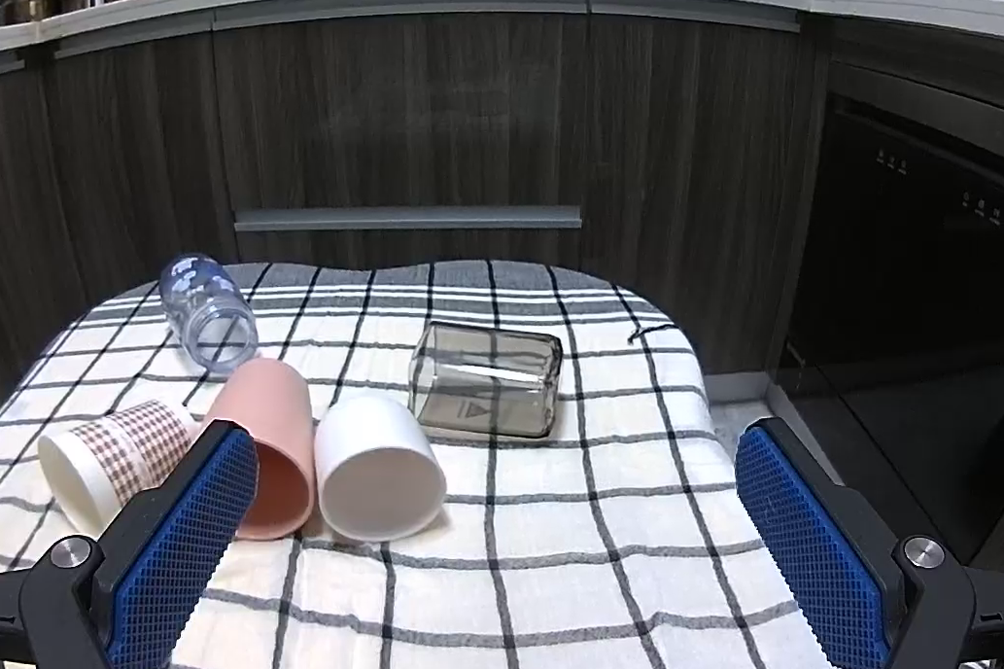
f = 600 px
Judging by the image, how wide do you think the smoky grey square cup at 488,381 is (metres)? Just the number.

0.072

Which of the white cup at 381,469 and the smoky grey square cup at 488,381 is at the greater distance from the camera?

smoky grey square cup

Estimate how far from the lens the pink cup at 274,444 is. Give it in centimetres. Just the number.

27.3

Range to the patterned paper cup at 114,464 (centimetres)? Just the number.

26.0

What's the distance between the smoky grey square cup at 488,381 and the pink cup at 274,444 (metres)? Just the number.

0.144

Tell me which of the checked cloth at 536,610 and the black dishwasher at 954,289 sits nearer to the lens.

checked cloth

